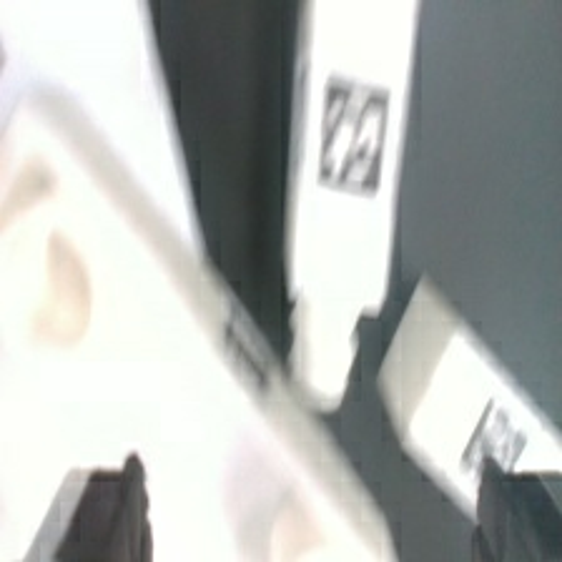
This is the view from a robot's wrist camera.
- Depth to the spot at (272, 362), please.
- Its depth is about 6.5 in.
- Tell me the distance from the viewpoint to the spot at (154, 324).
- Approximately 6.1 in.
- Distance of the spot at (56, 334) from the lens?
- Roughly 6.1 in from the viewpoint.
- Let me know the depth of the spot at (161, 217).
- It's about 6.0 in away.
